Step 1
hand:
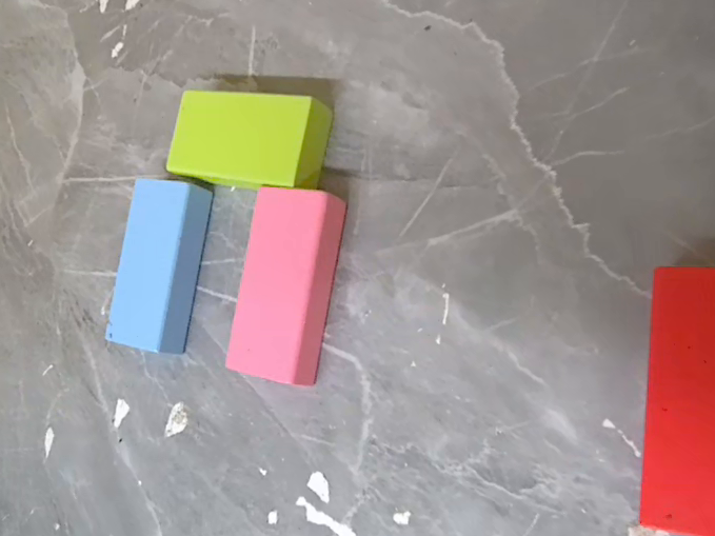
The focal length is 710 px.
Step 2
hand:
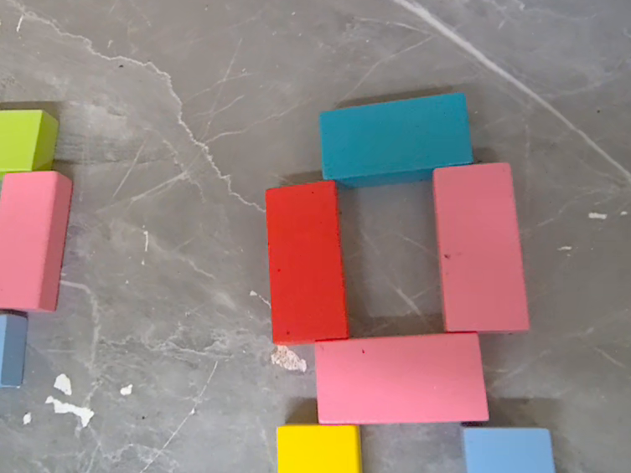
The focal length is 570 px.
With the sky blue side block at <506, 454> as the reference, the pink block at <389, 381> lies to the left in the picture.
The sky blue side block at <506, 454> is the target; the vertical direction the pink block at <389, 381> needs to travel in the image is down.
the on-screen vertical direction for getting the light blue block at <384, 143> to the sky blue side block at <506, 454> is down
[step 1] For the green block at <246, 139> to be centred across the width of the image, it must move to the right.
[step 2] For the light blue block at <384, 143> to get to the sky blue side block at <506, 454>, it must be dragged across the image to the right.
